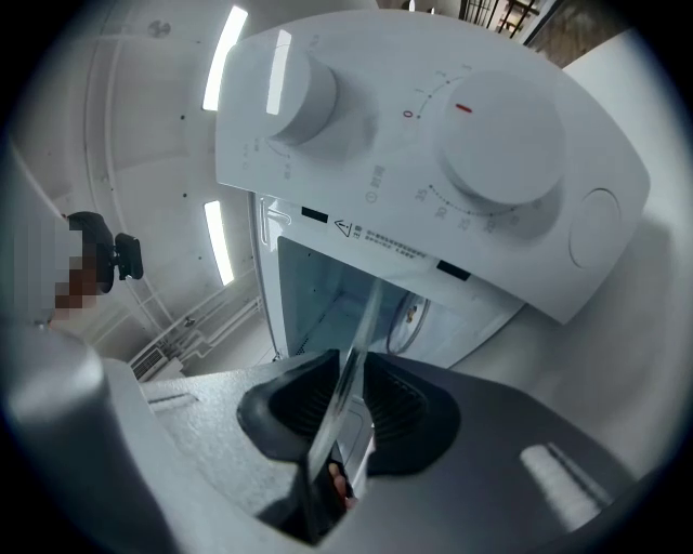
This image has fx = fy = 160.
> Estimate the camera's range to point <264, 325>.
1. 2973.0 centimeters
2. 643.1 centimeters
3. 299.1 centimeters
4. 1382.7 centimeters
3
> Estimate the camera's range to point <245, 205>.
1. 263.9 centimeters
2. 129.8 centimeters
1
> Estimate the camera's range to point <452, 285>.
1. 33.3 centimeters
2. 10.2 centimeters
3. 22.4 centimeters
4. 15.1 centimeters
2
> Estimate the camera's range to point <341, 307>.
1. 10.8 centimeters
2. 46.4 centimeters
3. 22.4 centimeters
2
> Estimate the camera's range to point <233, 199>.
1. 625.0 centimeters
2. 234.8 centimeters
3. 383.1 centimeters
2
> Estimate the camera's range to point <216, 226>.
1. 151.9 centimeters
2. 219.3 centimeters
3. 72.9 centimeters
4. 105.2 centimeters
1
